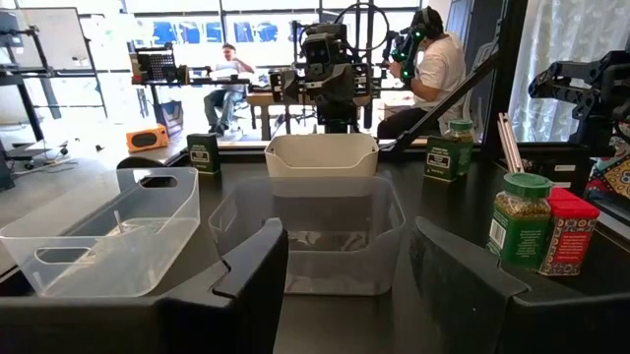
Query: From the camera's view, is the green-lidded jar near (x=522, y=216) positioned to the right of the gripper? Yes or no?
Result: yes
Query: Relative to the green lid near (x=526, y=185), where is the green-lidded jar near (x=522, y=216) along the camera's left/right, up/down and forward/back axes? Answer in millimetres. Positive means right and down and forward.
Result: [-2, 35, 3]
